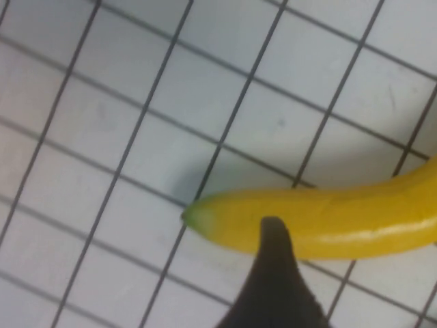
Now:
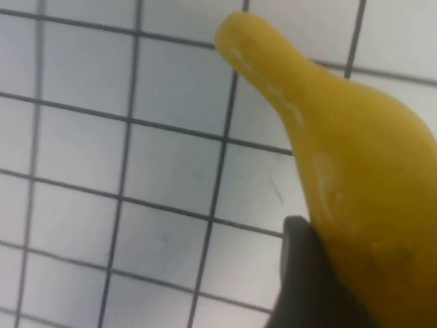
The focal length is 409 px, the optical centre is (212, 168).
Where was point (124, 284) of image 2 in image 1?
[227, 158]
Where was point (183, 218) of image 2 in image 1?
[297, 106]
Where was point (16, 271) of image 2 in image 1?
[124, 129]
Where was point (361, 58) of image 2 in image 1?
out of view
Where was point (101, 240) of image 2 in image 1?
[215, 114]
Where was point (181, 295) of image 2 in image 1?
[278, 177]
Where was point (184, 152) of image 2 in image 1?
[315, 45]
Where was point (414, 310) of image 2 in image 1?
out of view
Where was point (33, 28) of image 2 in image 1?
out of view
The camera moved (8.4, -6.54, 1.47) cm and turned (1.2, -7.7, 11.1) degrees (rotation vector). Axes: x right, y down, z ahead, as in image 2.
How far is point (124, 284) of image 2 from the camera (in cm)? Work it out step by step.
Match in image 1: (227, 158)
Lens distortion: small
Without the rotation = (227, 158) rotated by (-1.2, 7.7, -11.1) degrees = (281, 158)
Parallax in x = 281 - 124 = 157 px
Pixels from centre = 281 - 212 = 69 px
Depth = (focal length · move right - pixels from centre · move ahead) / parallax = (409 · 8.4 - 69 · 1.47) / 157 = (3435.6 - 101.43) / 157 = 3334.17 / 157 = 21.2 cm
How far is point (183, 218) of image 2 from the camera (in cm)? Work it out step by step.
Match in image 1: (297, 106)
Lens distortion: small
Without the rotation = (297, 106) rotated by (-1.2, 7.7, -11.1) degrees = (342, 92)
Parallax in x = 342 - 183 = 159 px
Pixels from centre = 342 - 212 = 130 px
Depth = (focal length · move right - pixels from centre · move ahead) / parallax = (409 · 8.4 - 130 · 1.47) / 159 = (3435.6 - 191.1) / 159 = 3244.5 / 159 = 20.4 cm
